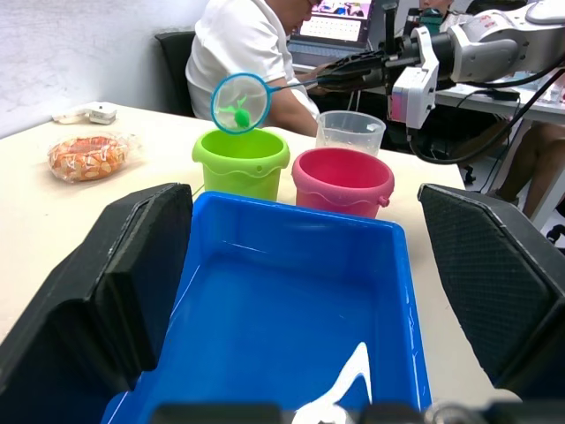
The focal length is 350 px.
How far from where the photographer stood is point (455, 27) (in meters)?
0.335

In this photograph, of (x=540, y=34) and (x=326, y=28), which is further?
(x=326, y=28)

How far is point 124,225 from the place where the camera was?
0.066 meters

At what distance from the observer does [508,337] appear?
6.3 cm

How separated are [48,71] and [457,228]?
795 millimetres

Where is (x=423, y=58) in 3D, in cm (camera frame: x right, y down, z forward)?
(13.2, -14.0, 31.1)

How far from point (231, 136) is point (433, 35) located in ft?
0.775

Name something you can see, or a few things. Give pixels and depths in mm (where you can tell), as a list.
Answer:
- white shirt [247, 52]: 820 mm
- clear cup [350, 131]

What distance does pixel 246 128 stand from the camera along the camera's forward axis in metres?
0.390

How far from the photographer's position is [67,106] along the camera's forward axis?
69.7cm

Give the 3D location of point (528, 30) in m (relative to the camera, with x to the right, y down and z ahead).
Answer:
(0.221, -0.160, 0.298)

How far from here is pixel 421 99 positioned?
0.914ft

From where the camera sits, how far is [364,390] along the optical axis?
0.225 meters

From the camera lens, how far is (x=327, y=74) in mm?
367

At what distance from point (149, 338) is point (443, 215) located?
0.074 meters

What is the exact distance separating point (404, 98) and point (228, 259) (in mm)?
212

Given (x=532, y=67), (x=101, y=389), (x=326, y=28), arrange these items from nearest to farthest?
(x=101, y=389) < (x=532, y=67) < (x=326, y=28)

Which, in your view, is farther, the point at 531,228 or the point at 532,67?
the point at 532,67
